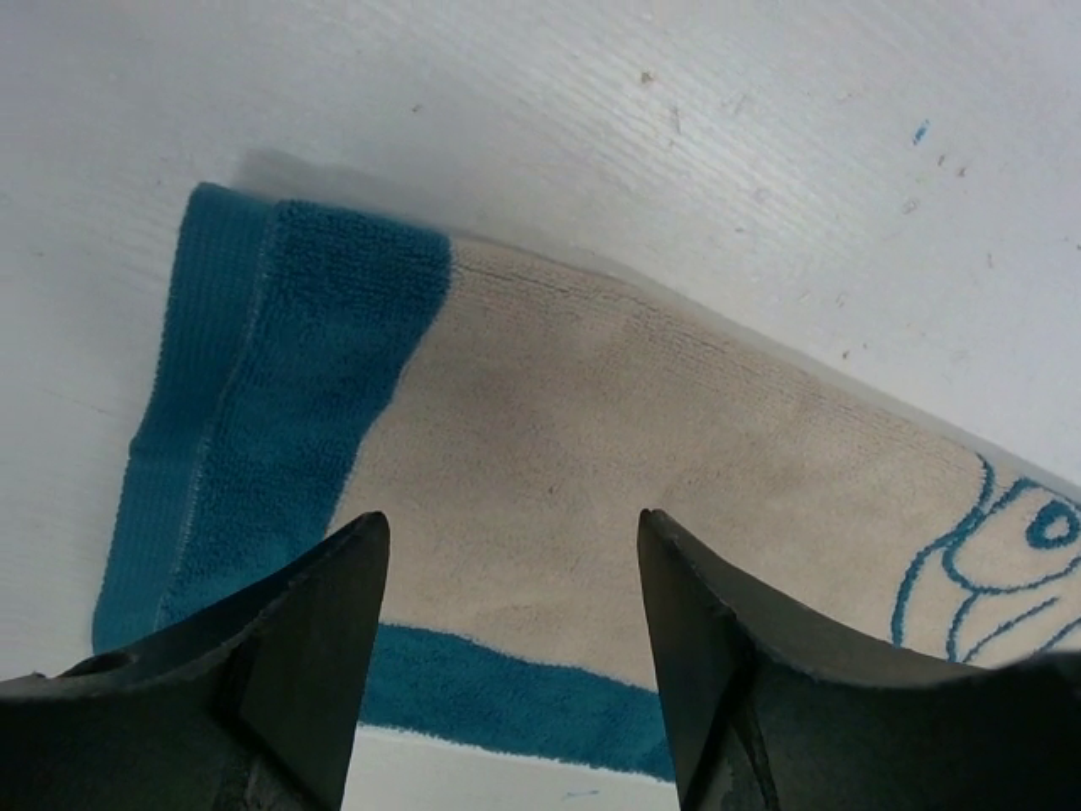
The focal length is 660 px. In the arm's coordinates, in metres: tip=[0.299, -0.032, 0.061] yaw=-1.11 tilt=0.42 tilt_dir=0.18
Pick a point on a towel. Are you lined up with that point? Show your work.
Towel: at (500, 397)
Where the gripper would land: (500, 423)
Gap right in the picture ≈ 0.001 m
Gap up in the picture ≈ 0.008 m
Picture right, in the arm's axes = (cos(yaw), sin(yaw)) = (cos(-1.11), sin(-1.11)) = (0.445, -0.896)
Picture up, in the arm's axes = (-sin(yaw), cos(yaw)) = (0.896, 0.445)
Move = gap right × picture right + gap up × picture up = 0.001 × (0.445, -0.896) + 0.008 × (0.896, 0.445) = (0.008, 0.003) m
New position = tip + move = (0.299, -0.032) + (0.008, 0.003) = (0.307, -0.029) m
Length of the move = √(0.008² + 0.003²) = 0.009 m
Lined up (within 0.02 m)? 0.009 < 0.02, so yes
